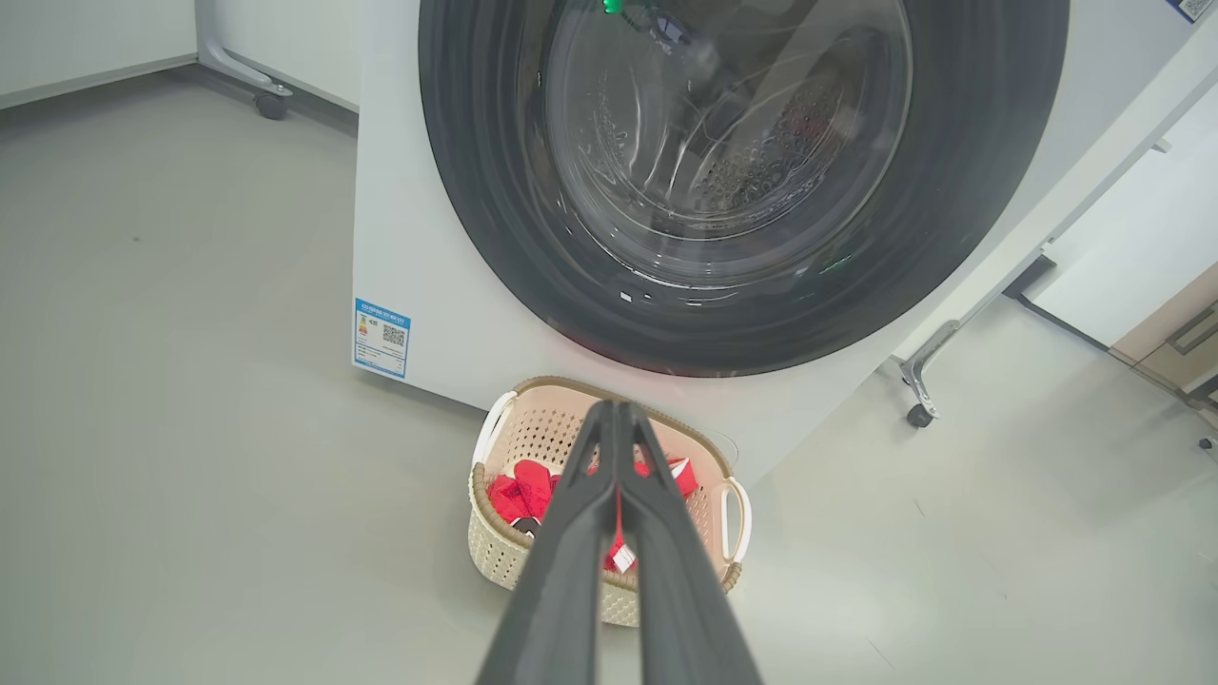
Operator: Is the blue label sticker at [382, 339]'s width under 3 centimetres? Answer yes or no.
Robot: No
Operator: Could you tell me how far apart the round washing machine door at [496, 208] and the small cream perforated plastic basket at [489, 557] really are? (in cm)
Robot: 30.8
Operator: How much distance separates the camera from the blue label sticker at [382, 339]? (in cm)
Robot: 55.8
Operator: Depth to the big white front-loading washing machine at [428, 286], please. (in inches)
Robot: 19.7
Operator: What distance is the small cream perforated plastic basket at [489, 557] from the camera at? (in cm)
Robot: 40.3
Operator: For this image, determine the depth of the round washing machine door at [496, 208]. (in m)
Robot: 0.416
